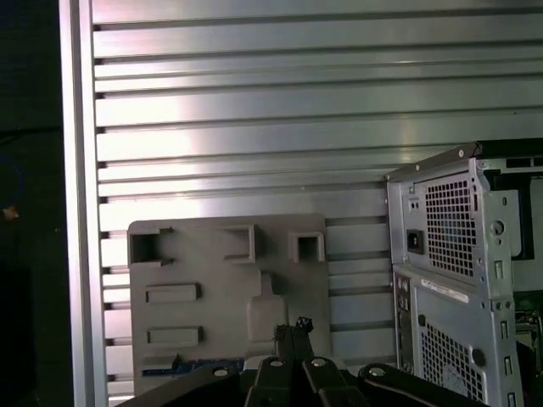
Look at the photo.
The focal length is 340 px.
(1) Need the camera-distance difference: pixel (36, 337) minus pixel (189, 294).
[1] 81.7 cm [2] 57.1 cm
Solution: 1
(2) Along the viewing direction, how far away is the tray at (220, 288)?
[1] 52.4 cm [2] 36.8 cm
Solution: 2
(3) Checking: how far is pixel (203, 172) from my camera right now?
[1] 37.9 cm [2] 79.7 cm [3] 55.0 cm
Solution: 1
